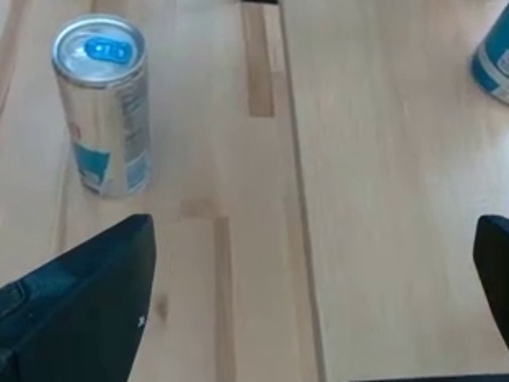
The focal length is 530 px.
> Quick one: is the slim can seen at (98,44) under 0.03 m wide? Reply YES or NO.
NO.
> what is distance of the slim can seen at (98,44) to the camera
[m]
0.300 m.
